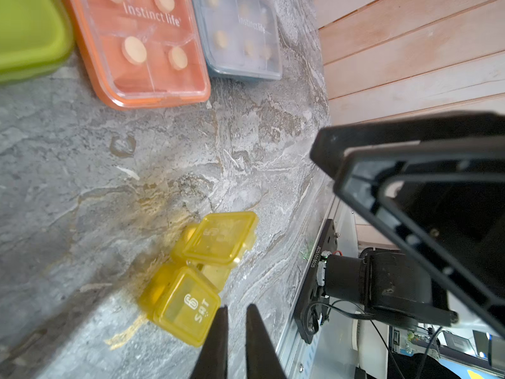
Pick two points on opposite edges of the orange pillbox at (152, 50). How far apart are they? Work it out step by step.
True size ≈ 6.4 cm
Edge pixels: (81, 55), (201, 48)
Apparent size = sqrt((201 - 81)^2 + (55 - 48)^2) = 120 px
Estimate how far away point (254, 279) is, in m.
0.208
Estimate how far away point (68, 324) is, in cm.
9.3
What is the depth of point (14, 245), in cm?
8.0
